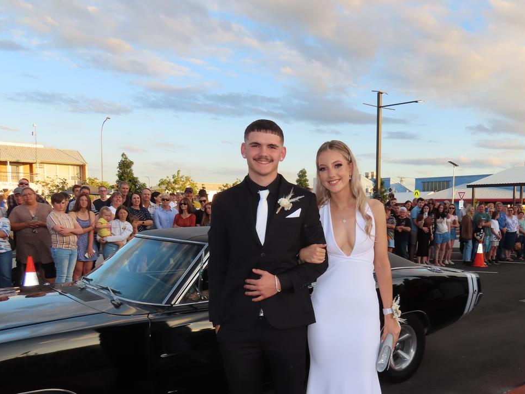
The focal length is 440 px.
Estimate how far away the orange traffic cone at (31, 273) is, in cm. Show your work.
Opposite edges: (30, 256), (25, 286)
Actual size ≈ 38.7 cm
Size in the image = √((30 - 25)² + (286 - 256)²) = 30 px
Distance from the camera = focal length · actual size / size in the image = 440 · 38.7 / 30 = 567.6 cm
